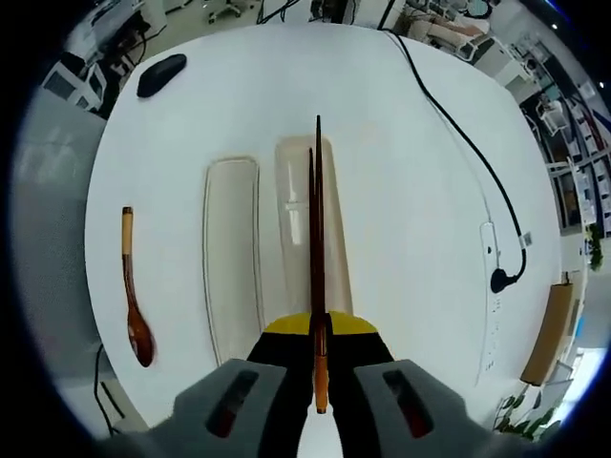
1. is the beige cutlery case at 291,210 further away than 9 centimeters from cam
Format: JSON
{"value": true}
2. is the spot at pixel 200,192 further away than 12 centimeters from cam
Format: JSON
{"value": true}
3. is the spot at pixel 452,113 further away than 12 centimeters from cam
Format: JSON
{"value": true}
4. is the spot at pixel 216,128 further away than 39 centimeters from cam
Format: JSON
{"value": false}
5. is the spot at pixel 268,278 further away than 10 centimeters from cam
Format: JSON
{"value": true}
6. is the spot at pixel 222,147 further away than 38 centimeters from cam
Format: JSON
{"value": false}
